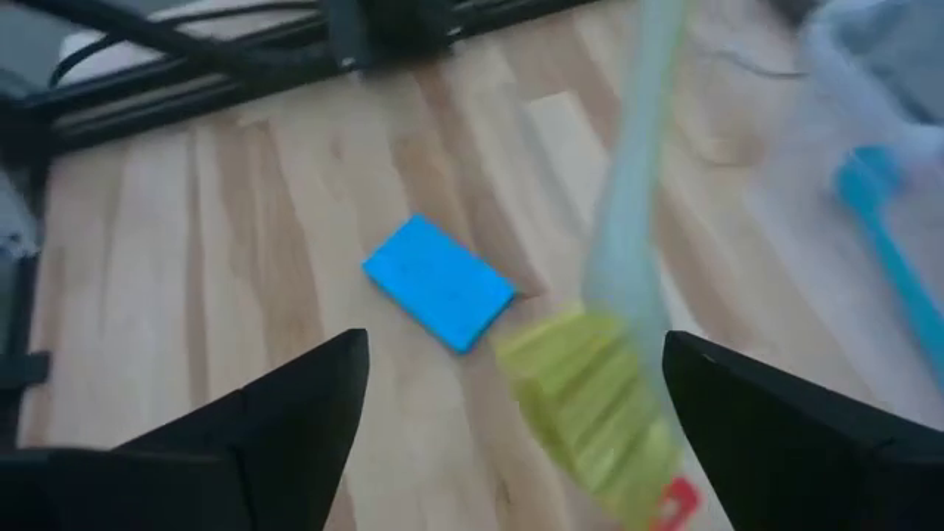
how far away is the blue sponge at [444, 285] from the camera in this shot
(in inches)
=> Looking through the camera, the blue sponge at [444, 285] is about 14.1in away.
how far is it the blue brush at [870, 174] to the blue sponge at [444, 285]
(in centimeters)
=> The direct distance between the blue brush at [870, 174] and the blue sponge at [444, 285] works out to 31.4cm.
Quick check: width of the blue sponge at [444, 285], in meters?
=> The physical width of the blue sponge at [444, 285] comes out to 0.063m.
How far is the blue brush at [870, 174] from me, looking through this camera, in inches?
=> The distance from the camera to the blue brush at [870, 174] is 13.1in.
